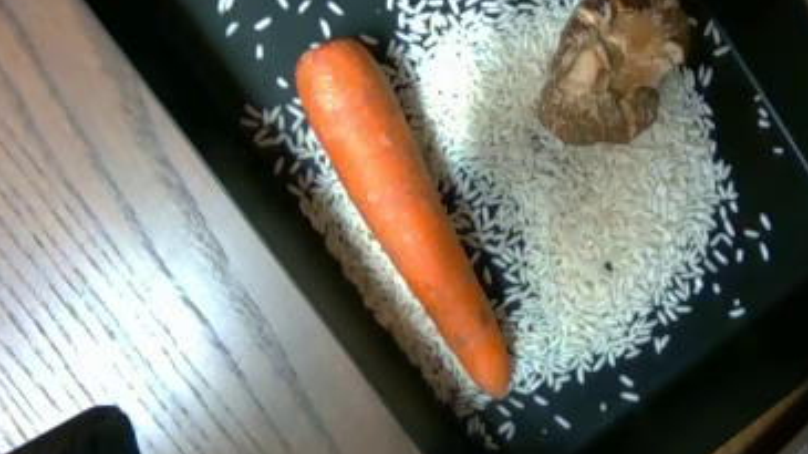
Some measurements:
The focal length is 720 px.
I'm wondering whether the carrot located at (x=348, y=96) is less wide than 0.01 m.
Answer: No
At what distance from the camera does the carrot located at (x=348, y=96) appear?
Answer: 23 cm
